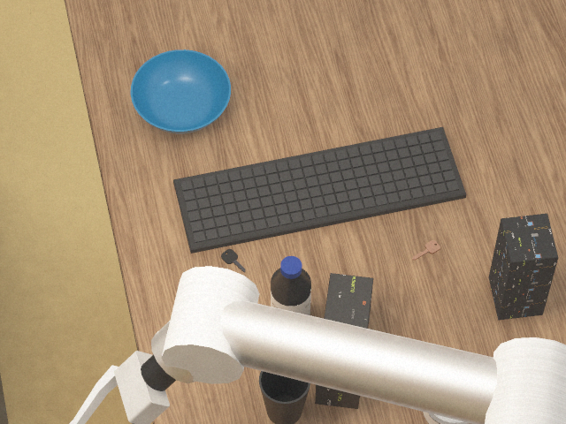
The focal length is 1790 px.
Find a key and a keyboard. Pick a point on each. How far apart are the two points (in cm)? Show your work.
Key: at (429, 248), depth ~ 272.3 cm
Keyboard: at (317, 189), depth ~ 276.1 cm
Gap across the image ~ 19.1 cm
Depth gap = 276.1 - 272.3 = 3.8 cm
Straight-line distance = sqrt(gap across the image**2 + depth gap**2) = sqrt(19.1**2 + 3.8**2) = 19.5 cm
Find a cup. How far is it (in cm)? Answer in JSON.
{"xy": [283, 397], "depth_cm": 258.9}
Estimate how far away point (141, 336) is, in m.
2.65
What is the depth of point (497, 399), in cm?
196.2
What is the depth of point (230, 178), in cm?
277.0
